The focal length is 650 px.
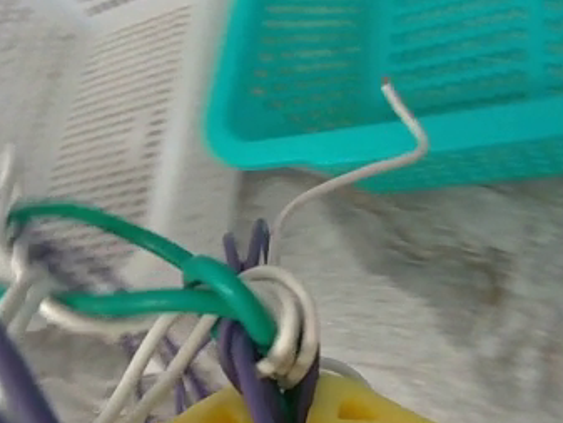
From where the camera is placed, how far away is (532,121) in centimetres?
21.8

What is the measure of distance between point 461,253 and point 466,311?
30 millimetres

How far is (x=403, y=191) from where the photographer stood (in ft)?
1.16

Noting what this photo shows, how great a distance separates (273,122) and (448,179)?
9.1cm

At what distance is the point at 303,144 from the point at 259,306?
179mm

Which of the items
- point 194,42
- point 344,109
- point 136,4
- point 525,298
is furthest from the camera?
point 136,4

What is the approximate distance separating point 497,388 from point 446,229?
0.08m

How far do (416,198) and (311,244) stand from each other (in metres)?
0.07

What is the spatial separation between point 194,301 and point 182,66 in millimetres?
253

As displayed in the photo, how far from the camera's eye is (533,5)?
1.185ft

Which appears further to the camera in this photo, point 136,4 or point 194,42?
point 136,4

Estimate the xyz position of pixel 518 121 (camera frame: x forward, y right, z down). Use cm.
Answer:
(22.0, 8.1, -3.1)

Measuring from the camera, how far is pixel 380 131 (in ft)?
0.81

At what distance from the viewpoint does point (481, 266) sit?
1.036ft

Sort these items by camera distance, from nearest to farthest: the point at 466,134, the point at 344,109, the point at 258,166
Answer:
the point at 466,134 → the point at 258,166 → the point at 344,109

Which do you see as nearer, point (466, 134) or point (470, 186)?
point (466, 134)

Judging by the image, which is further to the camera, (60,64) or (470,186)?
(60,64)

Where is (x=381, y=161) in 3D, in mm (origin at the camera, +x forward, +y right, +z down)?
(248, 38, -19)

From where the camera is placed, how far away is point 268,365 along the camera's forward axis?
0.09 m

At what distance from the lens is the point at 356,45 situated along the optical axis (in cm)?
39.5

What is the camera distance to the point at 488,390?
290mm

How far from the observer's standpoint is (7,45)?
52.2 cm

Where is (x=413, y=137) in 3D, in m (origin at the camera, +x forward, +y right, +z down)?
(0.239, 0.048, -0.027)
